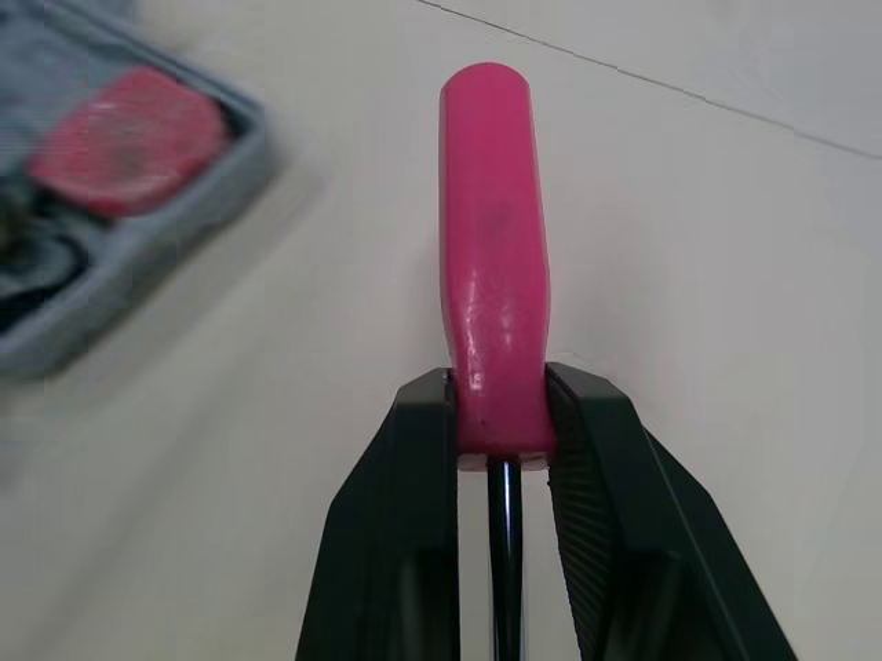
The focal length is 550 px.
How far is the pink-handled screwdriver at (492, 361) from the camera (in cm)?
9.3
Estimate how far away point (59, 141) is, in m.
0.20
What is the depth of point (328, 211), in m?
0.21
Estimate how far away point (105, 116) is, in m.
0.20
